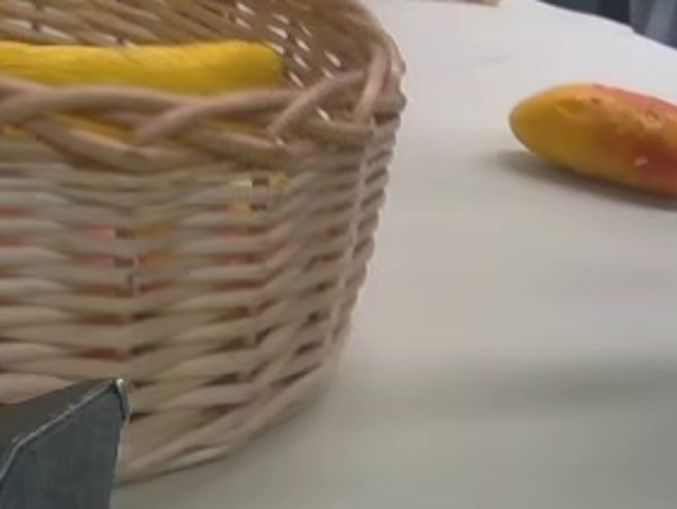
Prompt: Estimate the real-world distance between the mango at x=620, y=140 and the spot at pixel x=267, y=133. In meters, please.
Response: about 0.309 m

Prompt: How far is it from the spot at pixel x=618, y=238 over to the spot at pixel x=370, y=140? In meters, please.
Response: about 0.247 m

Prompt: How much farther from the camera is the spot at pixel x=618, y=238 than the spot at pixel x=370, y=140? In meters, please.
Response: about 0.215 m

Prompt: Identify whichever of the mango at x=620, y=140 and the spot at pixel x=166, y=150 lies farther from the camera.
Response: the mango at x=620, y=140

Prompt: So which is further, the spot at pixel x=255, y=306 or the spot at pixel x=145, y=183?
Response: the spot at pixel x=255, y=306

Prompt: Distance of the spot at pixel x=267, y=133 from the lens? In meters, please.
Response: about 0.197 m

